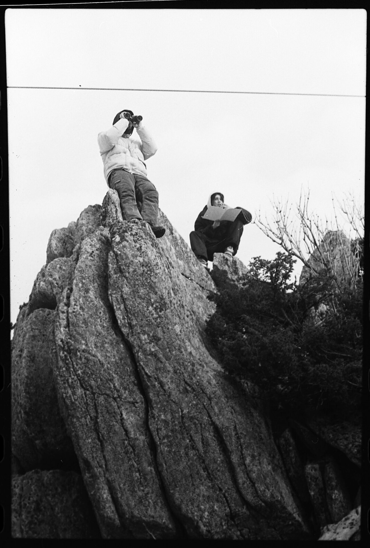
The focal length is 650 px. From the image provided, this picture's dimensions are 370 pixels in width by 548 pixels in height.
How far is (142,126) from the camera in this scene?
46.1 ft

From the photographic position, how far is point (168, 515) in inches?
446

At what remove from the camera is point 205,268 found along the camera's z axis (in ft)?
52.1

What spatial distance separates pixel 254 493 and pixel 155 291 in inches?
161

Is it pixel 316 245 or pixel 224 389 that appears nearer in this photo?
pixel 224 389

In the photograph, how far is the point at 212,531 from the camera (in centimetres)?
1127

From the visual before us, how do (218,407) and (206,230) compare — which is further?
(206,230)

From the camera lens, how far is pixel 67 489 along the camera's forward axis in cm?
1190

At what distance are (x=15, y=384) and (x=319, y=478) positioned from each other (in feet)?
19.8

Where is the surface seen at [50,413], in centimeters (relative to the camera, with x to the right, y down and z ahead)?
(-257, 266, 1248)

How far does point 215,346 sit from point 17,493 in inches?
182

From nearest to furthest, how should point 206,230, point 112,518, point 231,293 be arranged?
point 112,518 < point 231,293 < point 206,230

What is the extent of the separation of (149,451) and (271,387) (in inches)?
102

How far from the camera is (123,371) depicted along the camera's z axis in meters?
12.0

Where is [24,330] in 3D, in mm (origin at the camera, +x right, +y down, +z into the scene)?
(-3251, 1139, 13234)

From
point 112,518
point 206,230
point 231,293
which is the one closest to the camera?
point 112,518

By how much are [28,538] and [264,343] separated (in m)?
5.51

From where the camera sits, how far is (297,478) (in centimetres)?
1217

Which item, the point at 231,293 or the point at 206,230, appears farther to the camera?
the point at 206,230

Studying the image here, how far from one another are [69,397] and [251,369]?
344 centimetres

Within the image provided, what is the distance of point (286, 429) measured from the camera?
1260 centimetres

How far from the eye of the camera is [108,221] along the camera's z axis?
46.1 feet

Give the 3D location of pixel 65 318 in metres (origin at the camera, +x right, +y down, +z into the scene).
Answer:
(-2.20, 0.82, 12.07)
